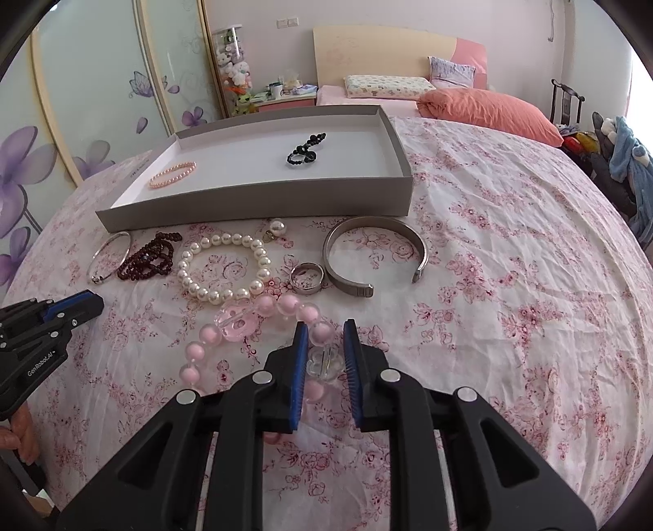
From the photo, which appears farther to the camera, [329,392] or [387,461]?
[329,392]

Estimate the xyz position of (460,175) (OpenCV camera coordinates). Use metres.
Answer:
(0.138, -0.093, 0.222)

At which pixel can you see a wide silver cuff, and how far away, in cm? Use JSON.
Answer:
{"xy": [373, 253], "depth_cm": 16.3}

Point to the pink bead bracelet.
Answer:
(261, 310)

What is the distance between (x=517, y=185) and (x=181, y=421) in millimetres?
328

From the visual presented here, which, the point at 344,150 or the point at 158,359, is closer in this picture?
the point at 158,359

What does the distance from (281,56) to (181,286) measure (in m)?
2.231

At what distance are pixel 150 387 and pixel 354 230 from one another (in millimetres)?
174

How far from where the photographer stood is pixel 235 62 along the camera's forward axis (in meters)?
1.403

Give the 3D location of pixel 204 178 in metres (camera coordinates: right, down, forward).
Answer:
(-0.140, -0.099, 0.253)

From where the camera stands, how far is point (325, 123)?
1.009 feet

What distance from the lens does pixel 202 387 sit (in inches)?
4.43

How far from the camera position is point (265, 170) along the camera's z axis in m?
0.246

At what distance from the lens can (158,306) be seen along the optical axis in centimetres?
14.8

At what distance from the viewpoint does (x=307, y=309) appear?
0.136 metres

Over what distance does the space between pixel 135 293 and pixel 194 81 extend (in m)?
2.019

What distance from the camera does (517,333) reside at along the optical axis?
0.114 metres

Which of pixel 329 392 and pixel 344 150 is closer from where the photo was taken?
pixel 329 392

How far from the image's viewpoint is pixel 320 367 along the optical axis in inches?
4.63

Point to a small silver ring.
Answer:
(307, 279)
